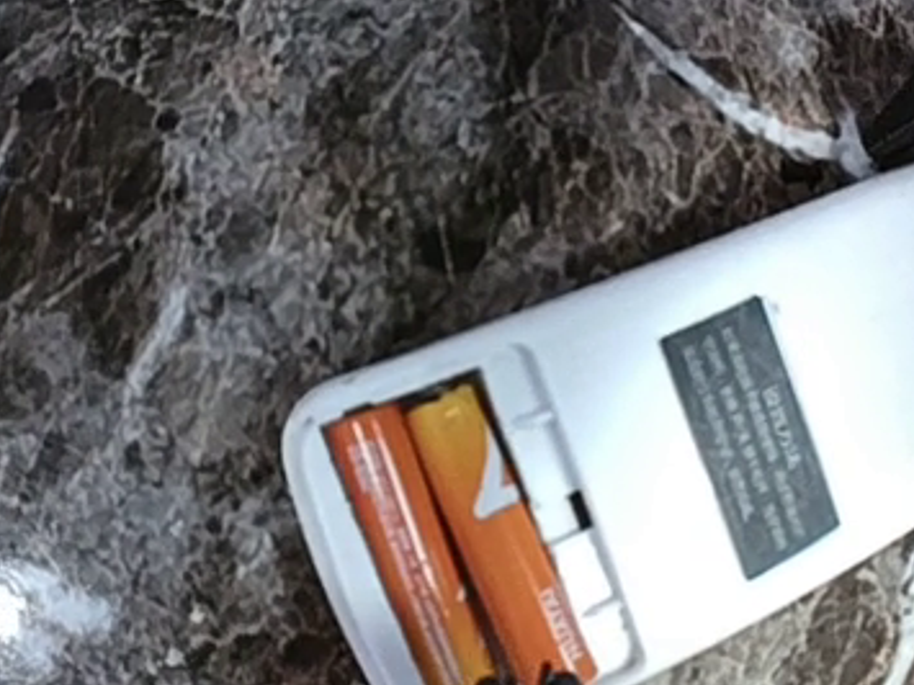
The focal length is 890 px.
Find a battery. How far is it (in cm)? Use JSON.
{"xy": [505, 557], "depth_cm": 10.8}
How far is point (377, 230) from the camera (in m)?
0.126
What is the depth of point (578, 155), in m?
0.135
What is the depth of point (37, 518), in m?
0.109
